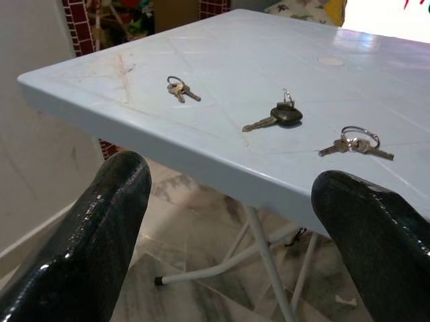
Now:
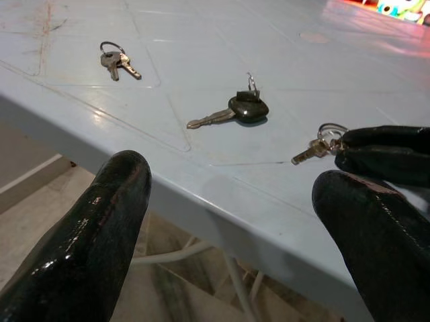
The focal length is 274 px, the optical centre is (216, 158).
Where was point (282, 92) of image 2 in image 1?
[310, 103]
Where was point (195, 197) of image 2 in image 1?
[259, 173]
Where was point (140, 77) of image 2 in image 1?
[199, 99]
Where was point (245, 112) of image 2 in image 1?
[285, 117]
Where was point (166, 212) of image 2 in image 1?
[235, 191]
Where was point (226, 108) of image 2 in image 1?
[269, 116]
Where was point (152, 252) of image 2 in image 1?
[191, 269]
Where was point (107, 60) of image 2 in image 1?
[174, 89]
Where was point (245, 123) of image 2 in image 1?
[285, 125]
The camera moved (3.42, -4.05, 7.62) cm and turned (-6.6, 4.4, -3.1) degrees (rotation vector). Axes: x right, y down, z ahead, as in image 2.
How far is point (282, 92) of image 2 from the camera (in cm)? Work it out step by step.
Same point in image 1: (310, 103)
Lens distortion: small
Without the rotation = (310, 103) rotated by (6.6, -4.4, 3.1) degrees = (293, 76)
Disparity in y = 76 − 92 = -16 px
Pixels from centre = 76 − 158 = -82 px
Depth = (focal length × move down − pixels from centre × move ahead) / disparity = (274 × (-4.05) − (-82) × 7.62) / (-16) = (-1109.7 − (-624.84)) / (-16) = -484.86 / (-16) = 30.3 cm
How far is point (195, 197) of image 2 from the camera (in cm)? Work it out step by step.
Same point in image 1: (259, 173)
Lens distortion: small
Without the rotation = (259, 173) rotated by (6.6, -4.4, 3.1) degrees = (238, 143)
Disparity in y = 143 − 197 = -54 px
Pixels from centre = 143 − 158 = -15 px
Depth = (focal length × move down − pixels from centre × move ahead) / disparity = (274 × (-4.05) − (-15) × 7.62) / (-54) = (-1109.7 − (-114.3)) / (-54) = -995.4 / (-54) = 18.4 cm
